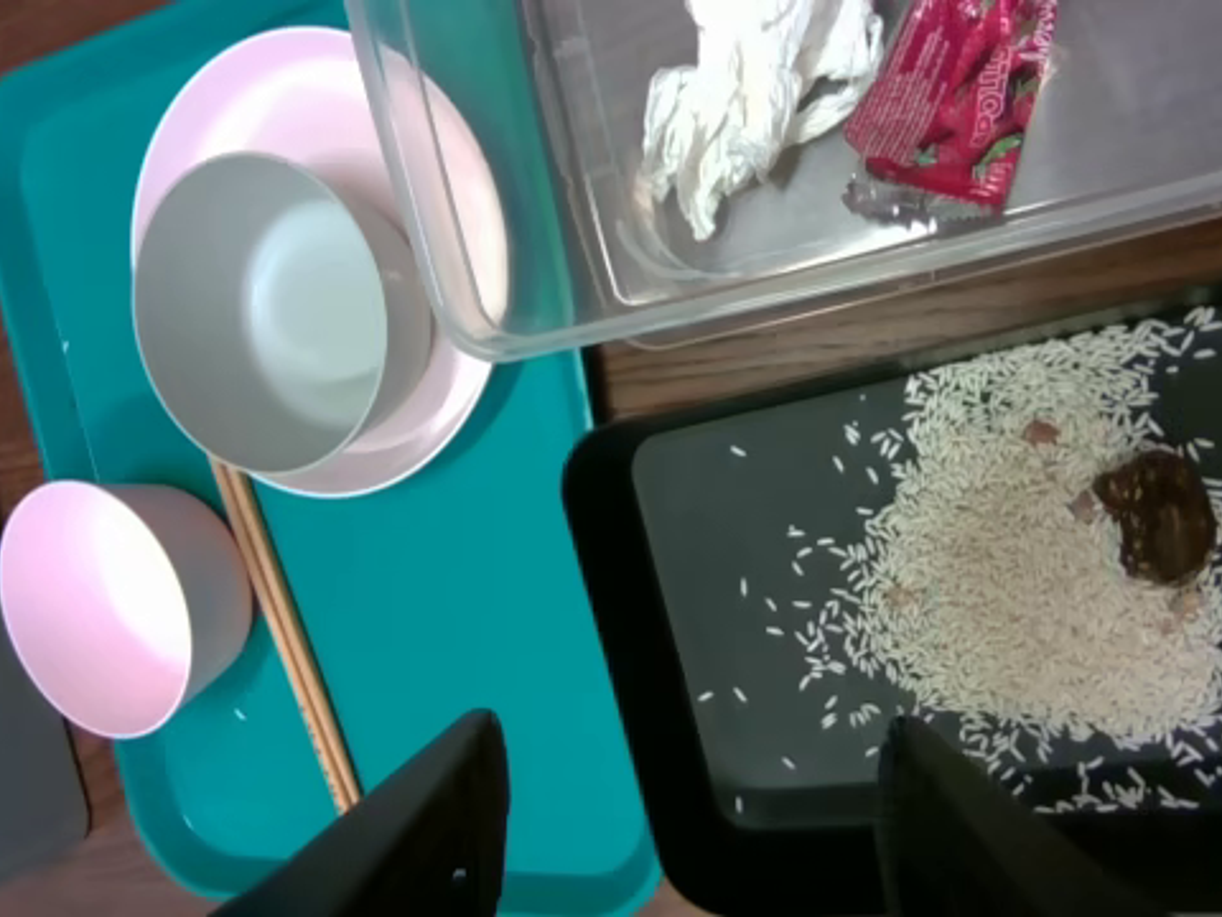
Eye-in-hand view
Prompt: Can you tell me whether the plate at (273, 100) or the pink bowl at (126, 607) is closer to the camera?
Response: The plate is closest.

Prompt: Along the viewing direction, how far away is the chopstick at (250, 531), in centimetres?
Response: The depth is 38.6 cm.

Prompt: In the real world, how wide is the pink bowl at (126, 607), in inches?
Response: 4.6 in, roughly.

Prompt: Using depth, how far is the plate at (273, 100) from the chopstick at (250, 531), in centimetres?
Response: My estimate is 19.1 cm.

